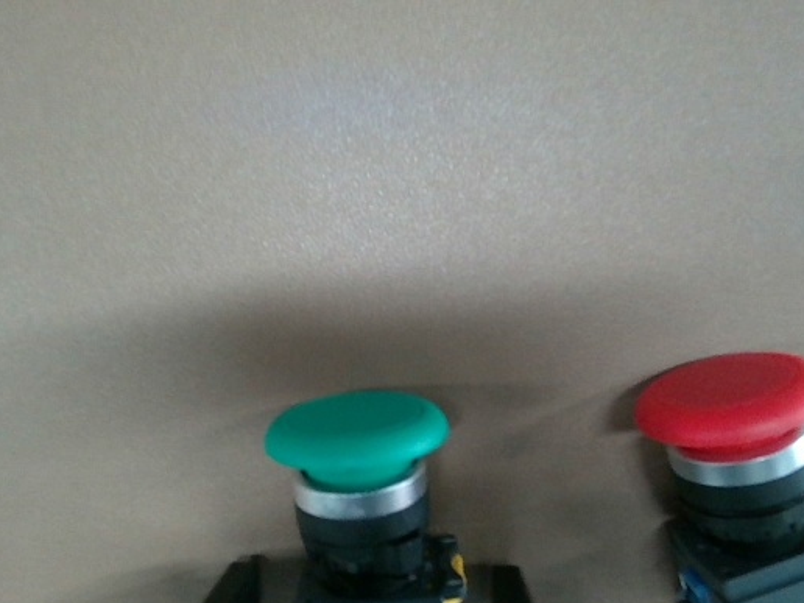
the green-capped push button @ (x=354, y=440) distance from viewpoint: 12.6 cm.
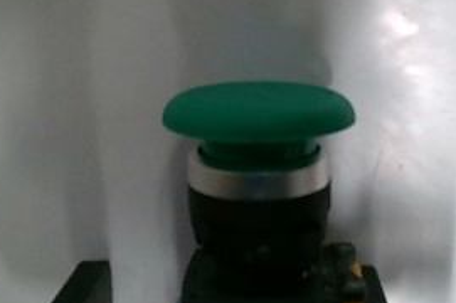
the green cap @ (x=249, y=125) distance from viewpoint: 12.8 cm.
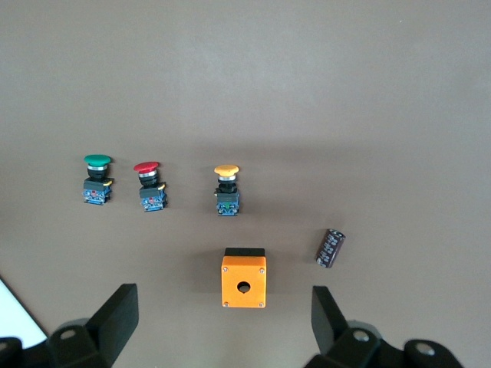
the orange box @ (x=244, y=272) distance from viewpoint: 47.4 cm.
